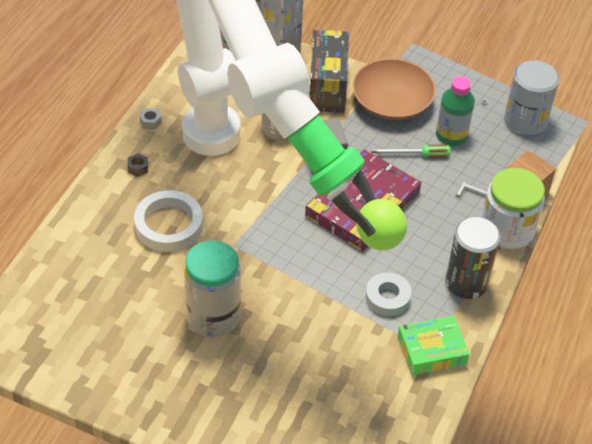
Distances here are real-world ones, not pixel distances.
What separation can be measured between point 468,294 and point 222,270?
1.270 feet

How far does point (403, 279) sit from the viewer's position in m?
1.872

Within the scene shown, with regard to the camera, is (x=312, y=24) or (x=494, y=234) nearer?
(x=494, y=234)

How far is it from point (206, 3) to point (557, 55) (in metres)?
1.926

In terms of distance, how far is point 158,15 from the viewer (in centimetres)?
363.3

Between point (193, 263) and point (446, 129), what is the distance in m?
0.550

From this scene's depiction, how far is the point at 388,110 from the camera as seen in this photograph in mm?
2120

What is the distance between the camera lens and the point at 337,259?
1.916 meters

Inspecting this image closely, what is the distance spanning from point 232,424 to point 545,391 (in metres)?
1.310

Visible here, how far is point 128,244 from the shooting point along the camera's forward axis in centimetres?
192.2

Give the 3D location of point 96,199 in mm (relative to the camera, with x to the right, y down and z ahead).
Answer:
(-317, -36, 1978)

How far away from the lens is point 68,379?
176.2 cm

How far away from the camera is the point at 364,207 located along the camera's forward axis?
1.579 metres

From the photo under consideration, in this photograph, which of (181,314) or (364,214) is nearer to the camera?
(364,214)

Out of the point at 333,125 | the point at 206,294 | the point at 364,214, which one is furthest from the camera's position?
the point at 333,125

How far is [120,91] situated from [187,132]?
4.746 ft

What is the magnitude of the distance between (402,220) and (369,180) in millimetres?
422

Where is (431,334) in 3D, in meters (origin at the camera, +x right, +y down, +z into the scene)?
(0.196, 0.163, 1.798)

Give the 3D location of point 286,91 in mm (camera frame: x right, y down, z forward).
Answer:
(-12, -162, 1543)

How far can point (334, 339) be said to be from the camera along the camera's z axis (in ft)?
5.978

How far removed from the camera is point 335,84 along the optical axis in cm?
206.9

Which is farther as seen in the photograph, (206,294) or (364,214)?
(206,294)

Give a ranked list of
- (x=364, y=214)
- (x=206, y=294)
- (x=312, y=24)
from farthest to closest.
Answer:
1. (x=312, y=24)
2. (x=206, y=294)
3. (x=364, y=214)
